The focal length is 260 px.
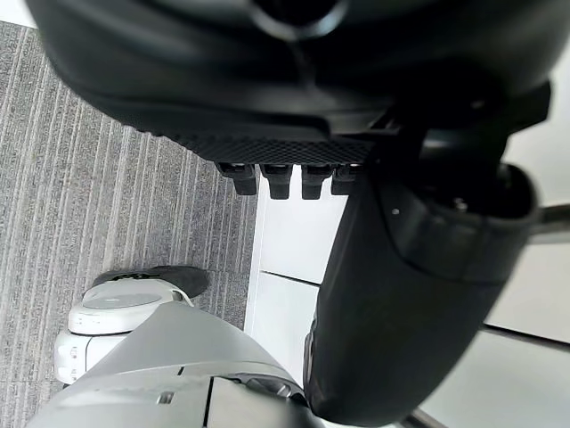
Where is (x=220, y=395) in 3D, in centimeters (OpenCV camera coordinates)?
(-2.8, 6.1, 9.8)

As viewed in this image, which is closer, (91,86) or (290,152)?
(91,86)

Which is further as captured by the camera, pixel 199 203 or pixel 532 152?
pixel 199 203

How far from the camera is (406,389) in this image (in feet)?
0.217

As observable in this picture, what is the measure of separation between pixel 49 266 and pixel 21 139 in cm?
24.0

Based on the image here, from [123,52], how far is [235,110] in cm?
1.8

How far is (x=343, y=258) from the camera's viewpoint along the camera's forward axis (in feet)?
0.206

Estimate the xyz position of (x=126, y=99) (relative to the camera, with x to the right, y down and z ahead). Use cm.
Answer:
(-3.0, -2.3, 4.7)

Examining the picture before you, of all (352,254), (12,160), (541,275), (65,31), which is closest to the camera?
(65,31)

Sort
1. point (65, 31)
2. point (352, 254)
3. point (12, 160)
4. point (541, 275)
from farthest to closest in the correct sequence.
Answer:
point (12, 160) → point (541, 275) → point (352, 254) → point (65, 31)

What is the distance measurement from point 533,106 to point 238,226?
0.579 meters

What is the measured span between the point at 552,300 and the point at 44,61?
78.7cm

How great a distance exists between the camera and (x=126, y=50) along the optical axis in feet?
0.131

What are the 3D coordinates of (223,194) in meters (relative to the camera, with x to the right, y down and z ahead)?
(-0.163, -0.075, 0.591)

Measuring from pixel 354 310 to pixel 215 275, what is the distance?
1.841 ft

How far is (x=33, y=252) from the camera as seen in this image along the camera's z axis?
48.3cm

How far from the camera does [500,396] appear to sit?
9.9 cm

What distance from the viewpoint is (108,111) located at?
0.170 ft

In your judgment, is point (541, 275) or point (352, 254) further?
point (541, 275)

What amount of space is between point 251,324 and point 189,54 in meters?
0.549

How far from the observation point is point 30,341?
48.1cm

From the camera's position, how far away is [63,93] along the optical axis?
506 mm

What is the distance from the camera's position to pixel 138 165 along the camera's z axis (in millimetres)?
540
